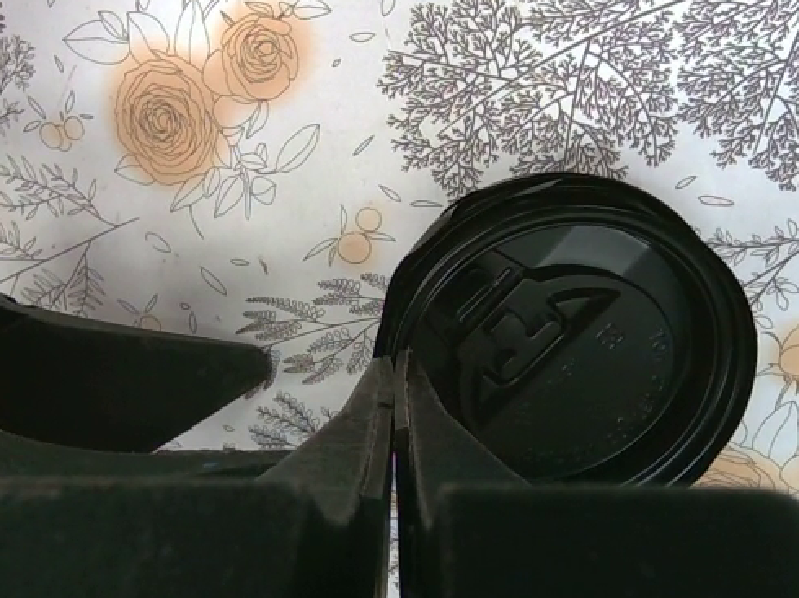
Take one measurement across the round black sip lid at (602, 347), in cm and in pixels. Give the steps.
Physical size ≈ 9.9 cm
Edges: (444, 214), (720, 448)
Apparent size = √((720 − 444)² + (448 − 214)²) = 362 px
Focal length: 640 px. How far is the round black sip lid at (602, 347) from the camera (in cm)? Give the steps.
Depth = focal length × physical size ÷ apparent size = 640 × 9.9 ÷ 362 = 17.5 cm
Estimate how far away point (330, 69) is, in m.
0.196
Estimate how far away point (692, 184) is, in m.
0.178
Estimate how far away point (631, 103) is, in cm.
17.6
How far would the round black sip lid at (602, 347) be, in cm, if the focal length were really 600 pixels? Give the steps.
Depth = focal length × physical size ÷ apparent size = 600 × 9.9 ÷ 362 = 16.4 cm
